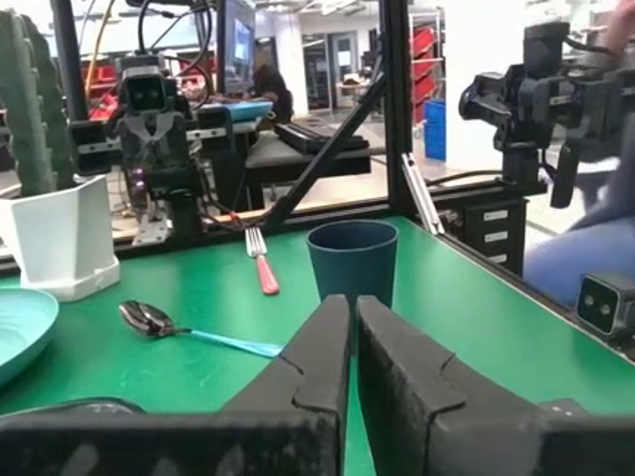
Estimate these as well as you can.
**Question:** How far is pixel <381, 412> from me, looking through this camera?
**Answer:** 8.0 cm

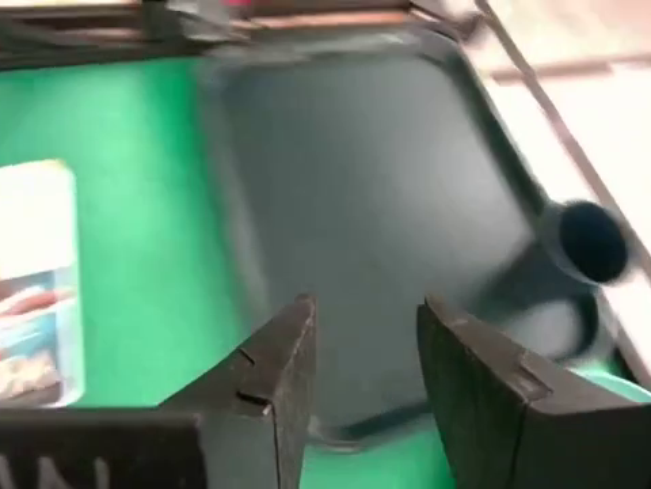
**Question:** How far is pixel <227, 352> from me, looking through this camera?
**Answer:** 38.3 cm

